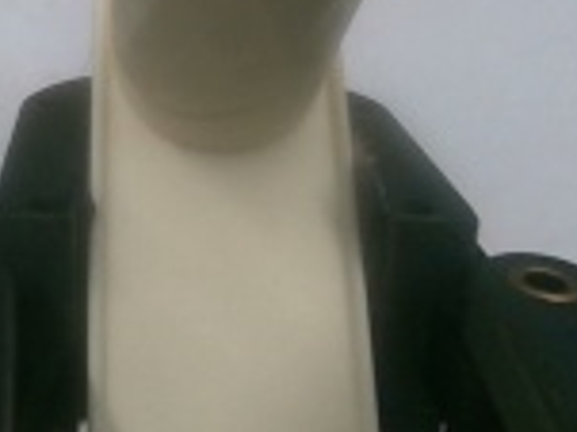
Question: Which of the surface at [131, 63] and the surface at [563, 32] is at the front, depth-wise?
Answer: The surface at [131, 63].

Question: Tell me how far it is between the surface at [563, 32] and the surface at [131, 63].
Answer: approx 24.6 cm

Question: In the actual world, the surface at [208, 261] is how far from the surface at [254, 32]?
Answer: Looks like 2.4 cm.

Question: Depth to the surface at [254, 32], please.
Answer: About 8.0 cm.

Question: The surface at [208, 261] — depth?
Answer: 8.6 cm or so.

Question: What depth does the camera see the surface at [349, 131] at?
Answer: 9.7 cm.

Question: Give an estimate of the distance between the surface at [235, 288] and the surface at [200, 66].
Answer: My estimate is 2.3 cm.

